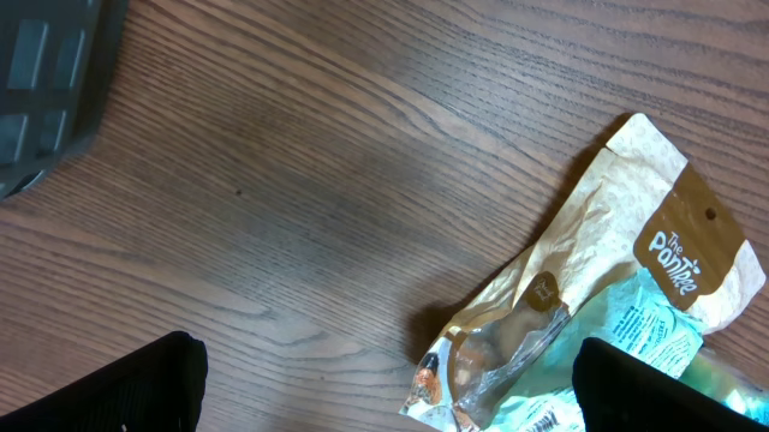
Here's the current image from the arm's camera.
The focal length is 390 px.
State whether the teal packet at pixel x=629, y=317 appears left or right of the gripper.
Pretty sure it's right.
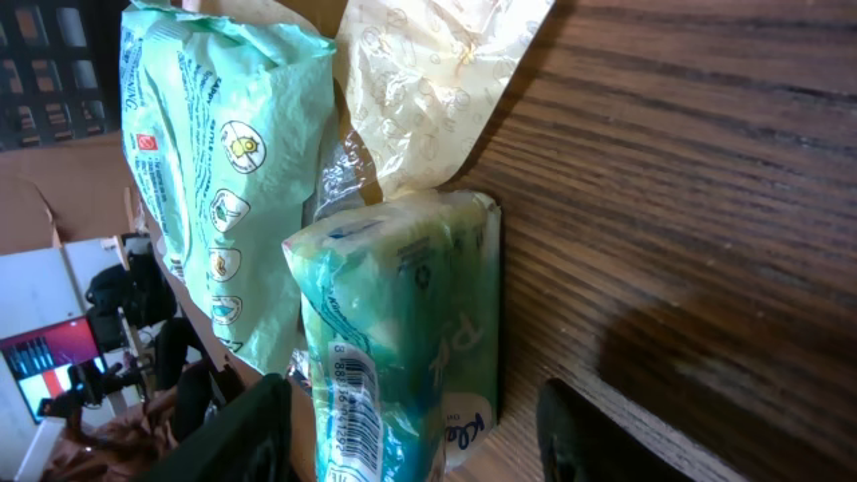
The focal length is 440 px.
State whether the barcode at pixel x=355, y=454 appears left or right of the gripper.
Pretty sure it's left.
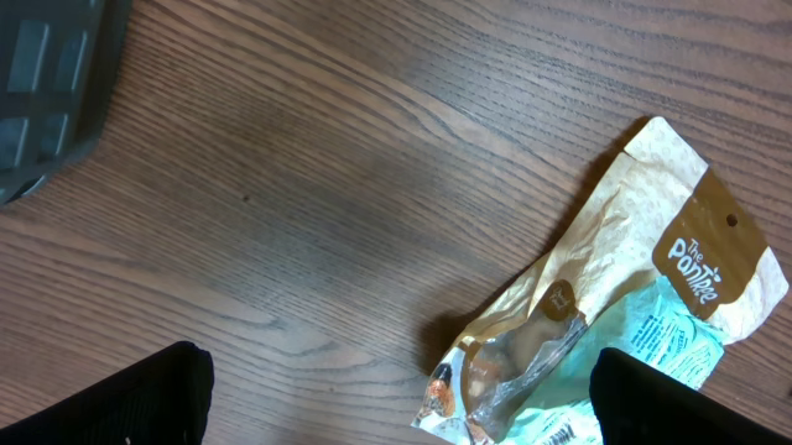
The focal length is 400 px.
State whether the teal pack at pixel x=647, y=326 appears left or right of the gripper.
Pretty sure it's right.
